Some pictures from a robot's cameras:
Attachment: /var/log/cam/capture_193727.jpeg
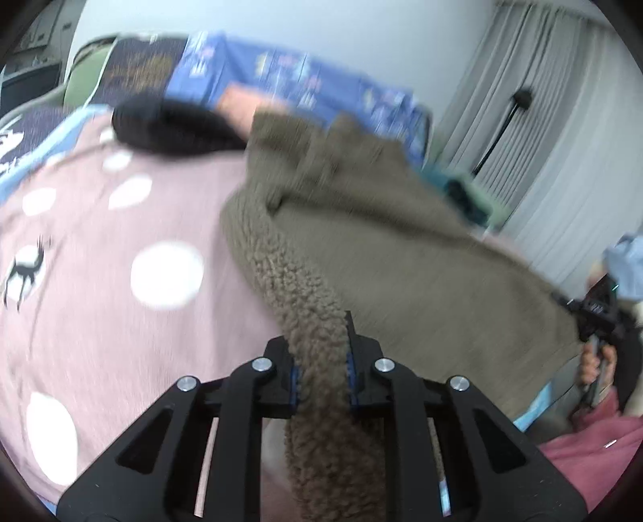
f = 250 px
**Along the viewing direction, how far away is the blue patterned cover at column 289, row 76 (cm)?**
99.0 centimeters

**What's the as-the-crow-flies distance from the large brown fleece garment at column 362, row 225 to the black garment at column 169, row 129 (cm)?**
35.9 centimeters

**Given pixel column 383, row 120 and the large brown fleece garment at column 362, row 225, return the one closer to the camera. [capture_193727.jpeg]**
the large brown fleece garment at column 362, row 225

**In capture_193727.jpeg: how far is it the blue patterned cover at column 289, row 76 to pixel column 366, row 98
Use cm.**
44.6 centimeters

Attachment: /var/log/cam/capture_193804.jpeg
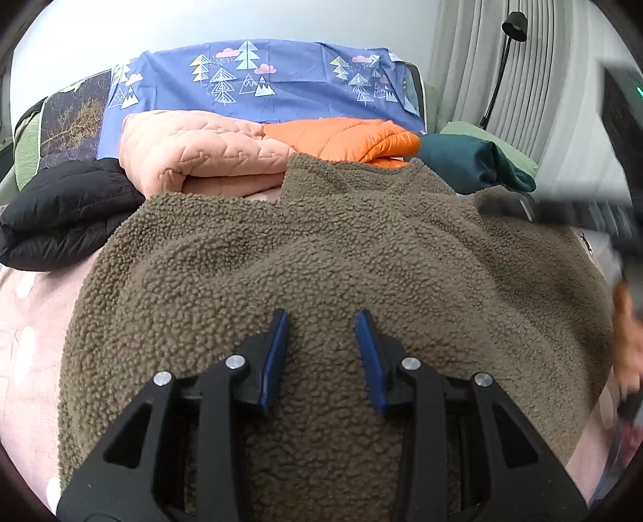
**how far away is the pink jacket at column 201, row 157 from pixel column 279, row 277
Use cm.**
17.5 centimeters

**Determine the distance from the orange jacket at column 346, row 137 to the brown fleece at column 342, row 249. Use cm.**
24.5 centimeters

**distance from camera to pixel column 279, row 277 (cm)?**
13.0 centimeters

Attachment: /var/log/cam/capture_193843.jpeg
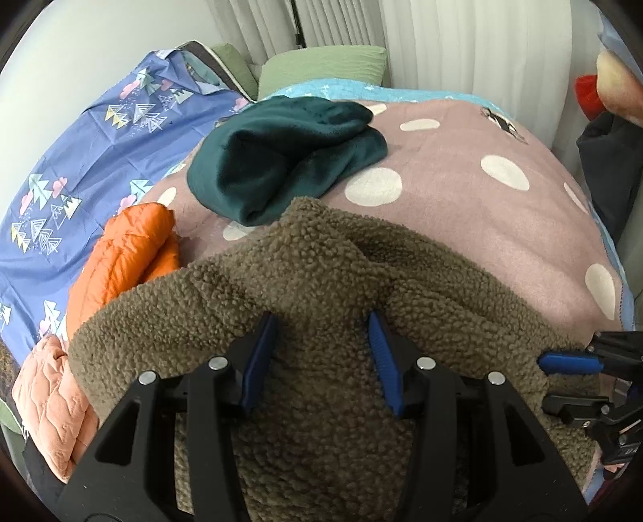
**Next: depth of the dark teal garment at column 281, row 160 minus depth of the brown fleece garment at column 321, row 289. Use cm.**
13.6 centimeters

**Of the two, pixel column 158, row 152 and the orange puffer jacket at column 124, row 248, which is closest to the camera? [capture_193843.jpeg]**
the orange puffer jacket at column 124, row 248

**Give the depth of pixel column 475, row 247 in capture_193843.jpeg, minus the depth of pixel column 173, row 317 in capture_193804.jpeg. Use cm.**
10.0 centimeters

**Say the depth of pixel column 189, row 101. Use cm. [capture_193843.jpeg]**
72.8 centimeters

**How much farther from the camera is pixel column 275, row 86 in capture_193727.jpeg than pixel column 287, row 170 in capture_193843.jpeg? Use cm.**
71.8 centimeters

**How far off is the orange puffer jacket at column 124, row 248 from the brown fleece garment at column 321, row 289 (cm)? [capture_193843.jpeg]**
27.0 centimeters

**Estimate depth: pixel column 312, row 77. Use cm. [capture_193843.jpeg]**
71.8 centimeters

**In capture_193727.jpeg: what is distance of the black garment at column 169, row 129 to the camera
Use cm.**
31.7 centimeters

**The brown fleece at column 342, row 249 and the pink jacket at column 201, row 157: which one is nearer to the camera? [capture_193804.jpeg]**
the brown fleece

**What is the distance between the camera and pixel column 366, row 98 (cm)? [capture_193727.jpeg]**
116.4 centimeters

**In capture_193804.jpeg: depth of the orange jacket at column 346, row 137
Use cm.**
33.1 centimeters

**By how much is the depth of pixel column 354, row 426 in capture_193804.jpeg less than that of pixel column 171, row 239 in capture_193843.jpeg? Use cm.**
23.7 centimeters

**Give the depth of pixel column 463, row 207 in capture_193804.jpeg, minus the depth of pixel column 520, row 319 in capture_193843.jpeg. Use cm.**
7.8 centimeters

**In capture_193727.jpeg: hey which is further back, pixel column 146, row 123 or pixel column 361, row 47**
pixel column 361, row 47

